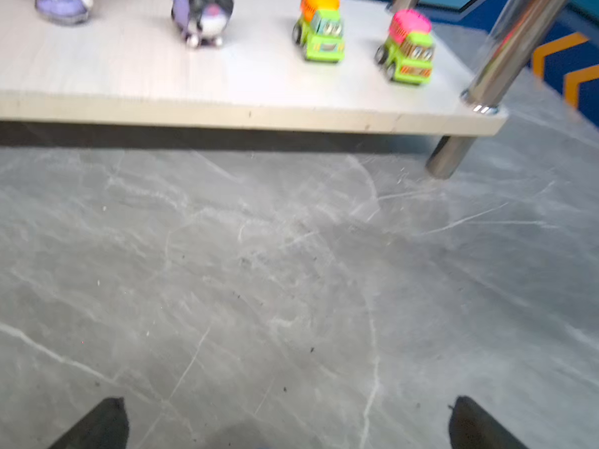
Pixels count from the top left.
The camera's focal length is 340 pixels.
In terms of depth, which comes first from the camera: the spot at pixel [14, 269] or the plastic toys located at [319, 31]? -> The spot at pixel [14, 269]
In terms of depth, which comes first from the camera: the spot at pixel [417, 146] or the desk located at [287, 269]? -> The desk located at [287, 269]
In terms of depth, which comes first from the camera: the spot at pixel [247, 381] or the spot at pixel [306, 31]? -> The spot at pixel [247, 381]
